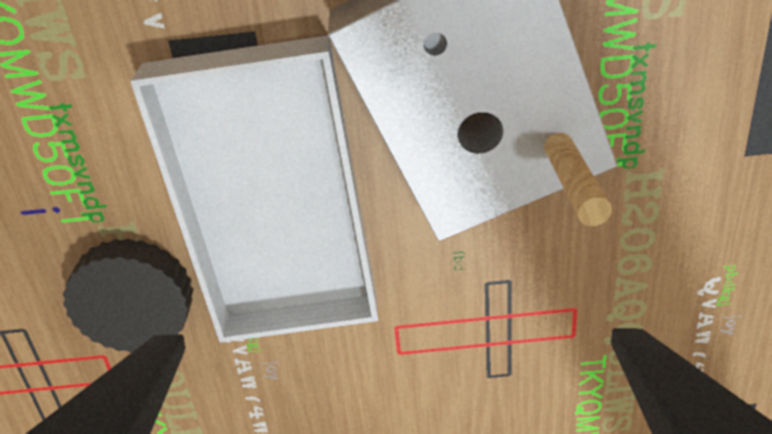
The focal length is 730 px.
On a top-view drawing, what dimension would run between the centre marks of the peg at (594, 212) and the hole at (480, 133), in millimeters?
29
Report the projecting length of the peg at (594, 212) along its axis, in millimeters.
45
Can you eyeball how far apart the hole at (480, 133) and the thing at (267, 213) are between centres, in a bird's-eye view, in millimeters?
86
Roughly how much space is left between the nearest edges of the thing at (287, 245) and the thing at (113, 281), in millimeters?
9
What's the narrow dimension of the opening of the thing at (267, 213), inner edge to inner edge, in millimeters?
64
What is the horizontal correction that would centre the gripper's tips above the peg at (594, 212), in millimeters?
69
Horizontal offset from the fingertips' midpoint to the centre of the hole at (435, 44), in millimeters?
24
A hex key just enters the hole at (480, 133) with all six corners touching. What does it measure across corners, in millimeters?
16
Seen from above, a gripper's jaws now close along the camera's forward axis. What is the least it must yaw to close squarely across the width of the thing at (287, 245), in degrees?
82
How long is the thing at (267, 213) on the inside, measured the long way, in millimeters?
115
